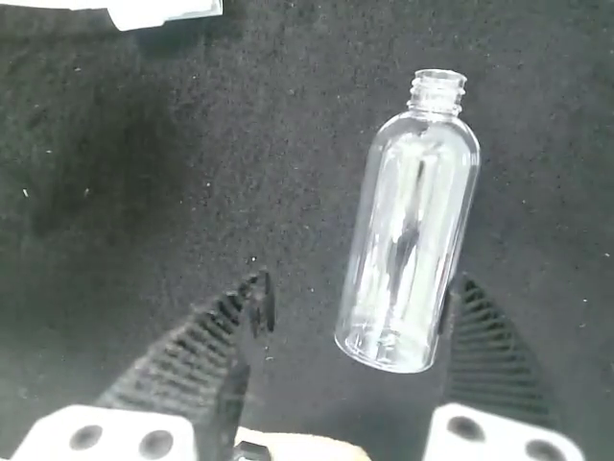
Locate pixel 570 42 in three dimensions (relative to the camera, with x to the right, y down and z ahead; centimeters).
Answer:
(11.0, -7.5, 17.8)

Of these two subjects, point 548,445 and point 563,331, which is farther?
point 563,331

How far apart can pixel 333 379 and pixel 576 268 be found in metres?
0.120

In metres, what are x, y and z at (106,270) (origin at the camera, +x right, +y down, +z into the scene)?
(-0.089, 0.020, 0.201)

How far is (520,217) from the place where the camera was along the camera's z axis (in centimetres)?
19.1

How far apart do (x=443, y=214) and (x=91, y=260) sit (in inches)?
6.09

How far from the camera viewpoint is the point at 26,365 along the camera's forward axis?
0.211 metres

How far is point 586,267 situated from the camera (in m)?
0.194

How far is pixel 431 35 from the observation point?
179mm

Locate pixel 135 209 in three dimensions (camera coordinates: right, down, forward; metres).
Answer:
(-0.074, -0.007, 0.195)

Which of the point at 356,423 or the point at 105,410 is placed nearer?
the point at 105,410

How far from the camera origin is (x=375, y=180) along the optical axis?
162mm

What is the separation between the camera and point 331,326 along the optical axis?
0.663 ft

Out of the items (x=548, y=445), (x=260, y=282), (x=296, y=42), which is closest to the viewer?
(x=548, y=445)

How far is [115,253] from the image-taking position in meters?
0.199

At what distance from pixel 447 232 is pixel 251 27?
11.4 centimetres

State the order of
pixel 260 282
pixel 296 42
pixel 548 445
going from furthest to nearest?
pixel 296 42 > pixel 260 282 > pixel 548 445

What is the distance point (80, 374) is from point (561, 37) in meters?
0.261

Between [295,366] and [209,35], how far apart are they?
0.152 m

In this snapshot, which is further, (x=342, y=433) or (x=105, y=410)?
(x=342, y=433)

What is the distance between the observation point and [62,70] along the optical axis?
0.610 feet

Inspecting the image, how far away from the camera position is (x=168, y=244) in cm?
19.8
